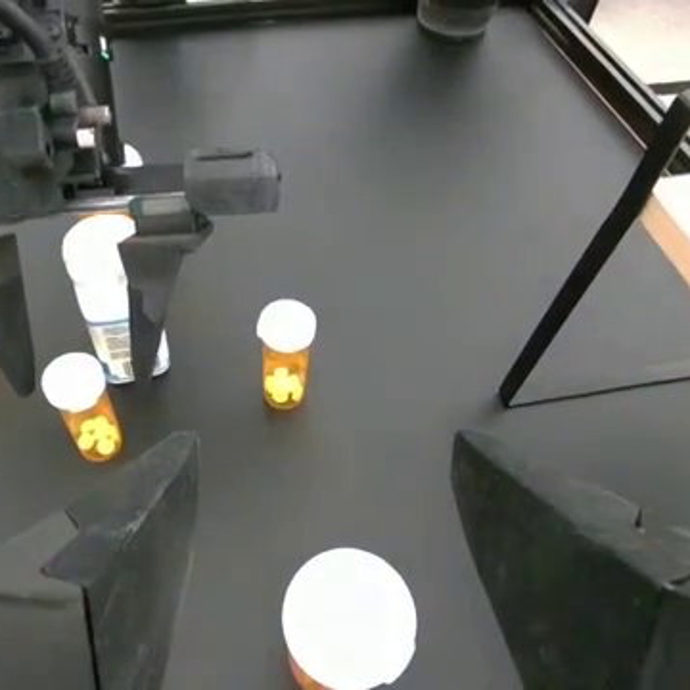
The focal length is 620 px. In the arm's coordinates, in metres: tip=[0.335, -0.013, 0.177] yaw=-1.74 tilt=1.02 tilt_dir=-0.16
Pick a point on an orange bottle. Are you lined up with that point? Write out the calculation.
Orange bottle: at (347, 618)
Spot straight below the gripper: (303, 627)
Gap right in the picture ≈ 0.015 m
Gap up in the picture ≈ 0.004 m
Picture right, in the arm's axes = (cos(yaw), sin(yaw)) = (cos(-1.74), sin(-1.74)) = (-0.168, -0.986)
Picture up, in the arm's axes = (-sin(yaw), cos(yaw)) = (0.986, -0.168)
Move = gap right · picture right + gap up · picture up = 0.015 · (-0.168, -0.986) + 0.004 · (0.986, -0.168) = (0.001, -0.015) m
Goal = tip + move = (0.335, -0.013) + (0.001, -0.015) = (0.336, -0.028) m
Distance to move = √(0.001² + (-0.015)²) = 0.015 m
Lined up (within 0.02 m)? 0.015 < 0.02, so yes
